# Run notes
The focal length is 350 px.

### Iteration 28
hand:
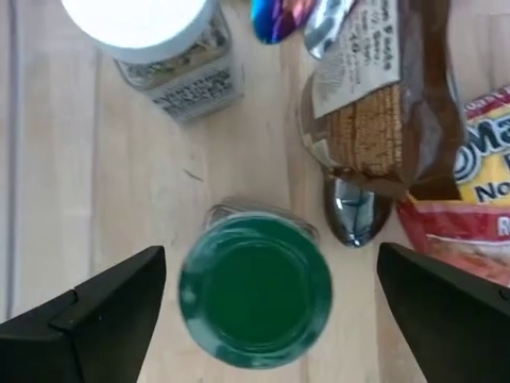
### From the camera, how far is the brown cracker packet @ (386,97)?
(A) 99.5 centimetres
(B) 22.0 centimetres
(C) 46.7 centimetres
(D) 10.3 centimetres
D

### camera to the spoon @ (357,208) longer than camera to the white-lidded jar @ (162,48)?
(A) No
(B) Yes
B

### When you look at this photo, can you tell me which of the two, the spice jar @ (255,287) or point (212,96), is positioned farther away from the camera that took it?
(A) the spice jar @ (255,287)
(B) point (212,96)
B


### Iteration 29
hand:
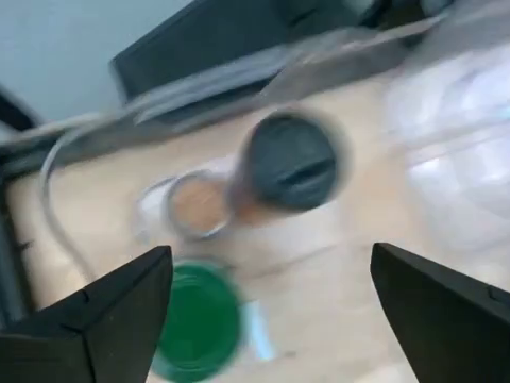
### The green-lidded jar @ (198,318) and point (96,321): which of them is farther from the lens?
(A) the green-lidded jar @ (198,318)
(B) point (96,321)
A

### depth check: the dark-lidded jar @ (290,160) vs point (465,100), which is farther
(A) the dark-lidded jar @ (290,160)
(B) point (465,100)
B

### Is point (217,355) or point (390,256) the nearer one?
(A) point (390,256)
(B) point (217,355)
A


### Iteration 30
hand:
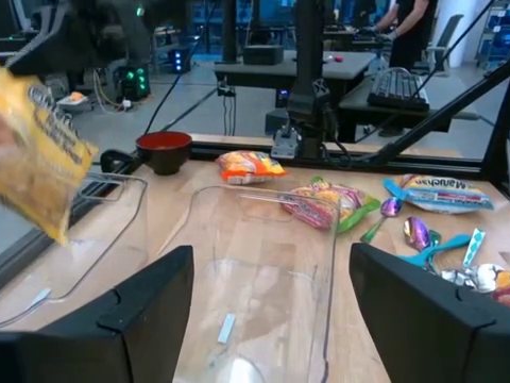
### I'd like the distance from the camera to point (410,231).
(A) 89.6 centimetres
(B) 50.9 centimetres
B

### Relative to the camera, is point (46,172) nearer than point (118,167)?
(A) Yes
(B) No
A

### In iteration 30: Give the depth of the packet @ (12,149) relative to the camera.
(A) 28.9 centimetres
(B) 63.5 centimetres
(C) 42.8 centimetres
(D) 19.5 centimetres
A

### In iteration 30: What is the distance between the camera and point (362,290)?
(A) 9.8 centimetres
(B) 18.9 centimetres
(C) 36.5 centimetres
A


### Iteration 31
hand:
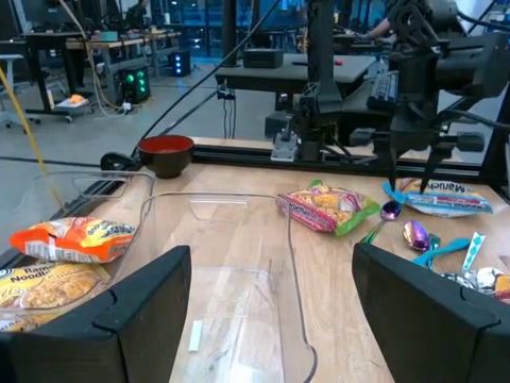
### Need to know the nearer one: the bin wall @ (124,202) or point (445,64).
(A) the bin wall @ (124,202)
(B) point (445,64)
B

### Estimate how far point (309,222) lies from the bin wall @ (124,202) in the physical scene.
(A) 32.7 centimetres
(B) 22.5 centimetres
A

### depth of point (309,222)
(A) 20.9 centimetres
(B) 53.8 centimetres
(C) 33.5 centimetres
B

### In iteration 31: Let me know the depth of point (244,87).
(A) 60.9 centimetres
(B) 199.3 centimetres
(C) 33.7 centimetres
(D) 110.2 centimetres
D

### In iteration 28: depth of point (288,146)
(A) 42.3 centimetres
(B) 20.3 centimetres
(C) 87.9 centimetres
B

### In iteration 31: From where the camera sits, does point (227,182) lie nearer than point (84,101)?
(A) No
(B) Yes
B

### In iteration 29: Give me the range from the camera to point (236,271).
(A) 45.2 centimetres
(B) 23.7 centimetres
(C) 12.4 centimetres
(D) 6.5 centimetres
B

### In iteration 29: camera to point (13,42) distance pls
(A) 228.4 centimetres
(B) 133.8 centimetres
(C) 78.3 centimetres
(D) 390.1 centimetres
C

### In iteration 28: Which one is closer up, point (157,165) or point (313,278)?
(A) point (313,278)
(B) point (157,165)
A

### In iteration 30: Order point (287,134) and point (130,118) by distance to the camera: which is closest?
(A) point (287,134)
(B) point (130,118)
A

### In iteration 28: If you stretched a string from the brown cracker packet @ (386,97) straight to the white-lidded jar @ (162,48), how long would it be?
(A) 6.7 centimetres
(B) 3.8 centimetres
A

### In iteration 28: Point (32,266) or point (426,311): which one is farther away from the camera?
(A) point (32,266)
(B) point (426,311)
A

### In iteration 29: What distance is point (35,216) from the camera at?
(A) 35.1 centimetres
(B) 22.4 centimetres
B

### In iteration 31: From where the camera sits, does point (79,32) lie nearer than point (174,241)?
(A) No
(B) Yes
A

